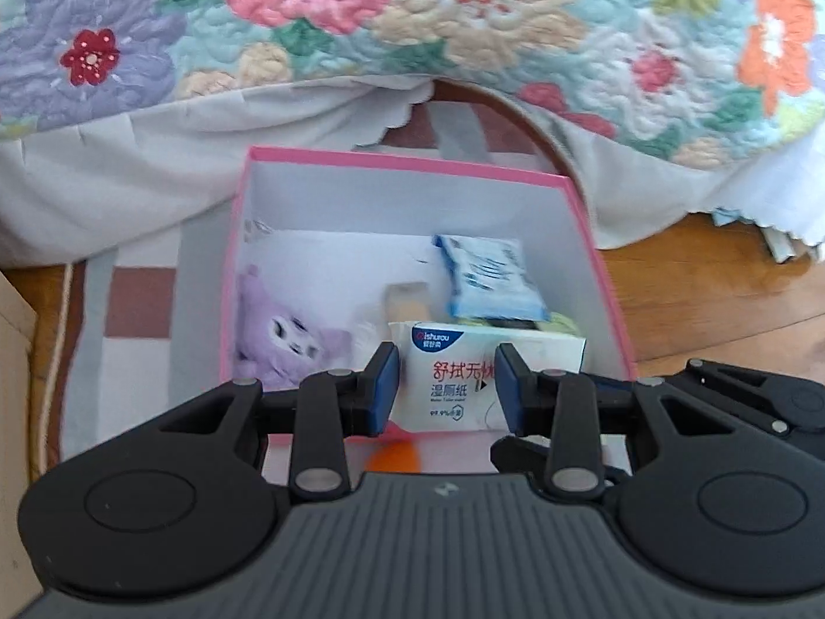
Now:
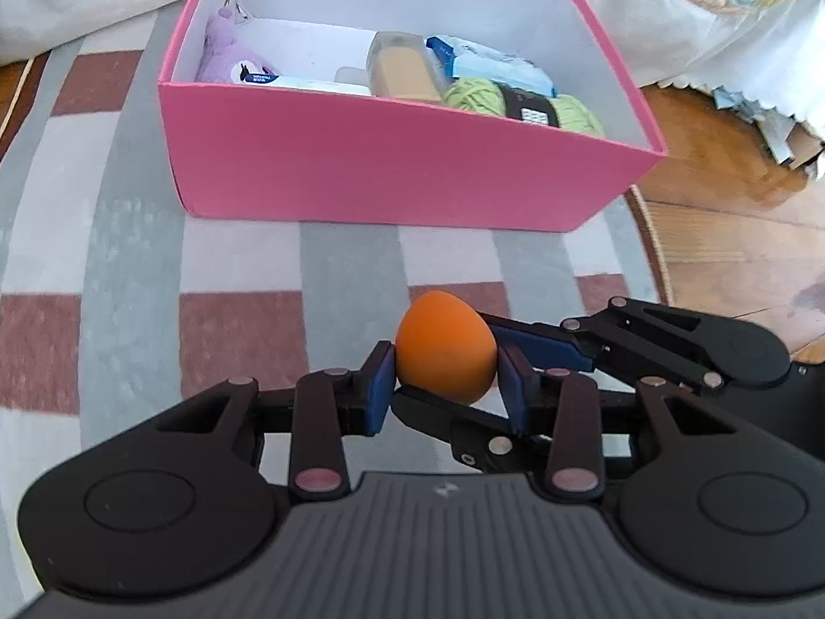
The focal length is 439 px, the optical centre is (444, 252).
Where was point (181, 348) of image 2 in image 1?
hidden
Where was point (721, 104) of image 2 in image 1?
[719, 222]
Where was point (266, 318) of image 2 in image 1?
hidden
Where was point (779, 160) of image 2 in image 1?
[780, 259]
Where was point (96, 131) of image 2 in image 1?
[152, 359]
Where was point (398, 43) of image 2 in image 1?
[404, 292]
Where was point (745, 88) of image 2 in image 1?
[743, 206]
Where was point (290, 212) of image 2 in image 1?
hidden
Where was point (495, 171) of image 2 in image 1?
hidden
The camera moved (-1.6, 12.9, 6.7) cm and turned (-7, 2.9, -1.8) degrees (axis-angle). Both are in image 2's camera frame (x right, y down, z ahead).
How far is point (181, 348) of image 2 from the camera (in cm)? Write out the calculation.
In image 1: hidden, so can't triangulate
Depth ≈ 20.1 cm
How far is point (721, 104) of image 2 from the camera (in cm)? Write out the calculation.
In image 1: (719, 222)
Lens distortion: too large to triangulate
Depth ≈ 59.7 cm
